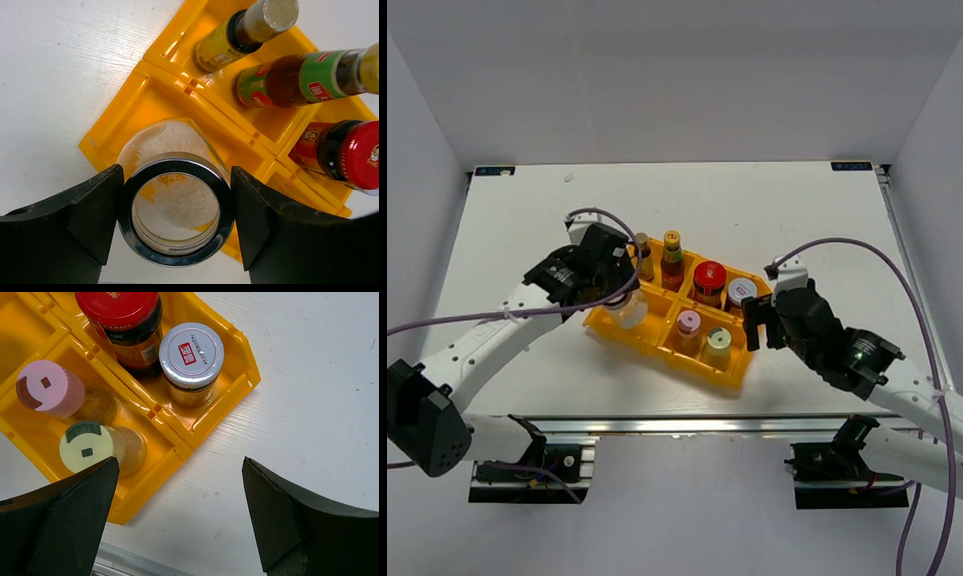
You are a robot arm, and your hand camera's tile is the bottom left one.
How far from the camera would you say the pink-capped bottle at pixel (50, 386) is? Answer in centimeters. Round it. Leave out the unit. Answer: 20
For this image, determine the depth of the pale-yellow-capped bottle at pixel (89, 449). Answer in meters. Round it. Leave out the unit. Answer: 0.20
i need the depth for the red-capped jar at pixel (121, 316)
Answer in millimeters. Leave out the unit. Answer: 176
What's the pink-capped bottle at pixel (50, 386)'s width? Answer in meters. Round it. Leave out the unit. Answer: 0.04
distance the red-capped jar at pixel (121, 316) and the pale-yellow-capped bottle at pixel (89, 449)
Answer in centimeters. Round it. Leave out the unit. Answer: 11
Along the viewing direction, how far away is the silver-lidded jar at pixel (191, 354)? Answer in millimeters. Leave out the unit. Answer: 215
